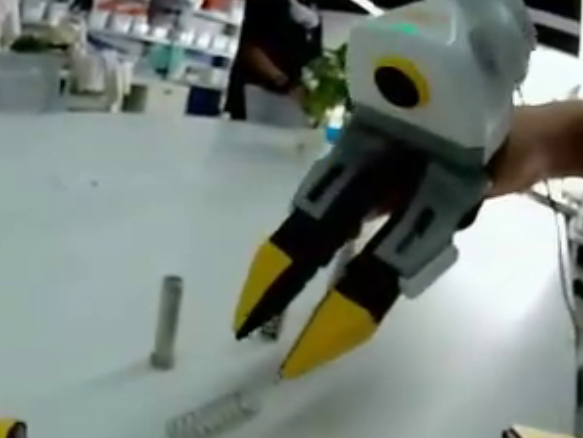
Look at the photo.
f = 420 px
Operator: how about the point at (202, 32), is it farther than 8700 millimeters from the camera
Yes or no?
Robot: no
Operator: Could you tell me how far apart the point at (77, 102) and the point at (501, 218) really are in mm?
Robot: 2588 millimeters
Operator: Is the point at (501, 218) nearer the camera than the point at (304, 278) is? Yes or no?
Robot: no
